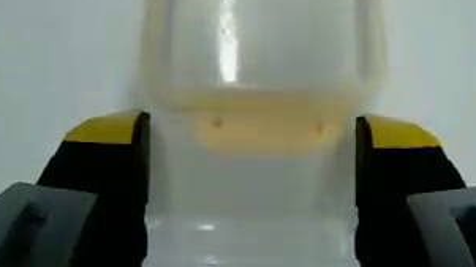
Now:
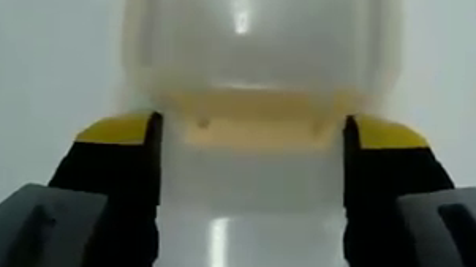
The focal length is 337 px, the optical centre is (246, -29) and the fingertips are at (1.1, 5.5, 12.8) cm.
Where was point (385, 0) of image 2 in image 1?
[370, 16]
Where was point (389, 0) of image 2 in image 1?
[374, 16]
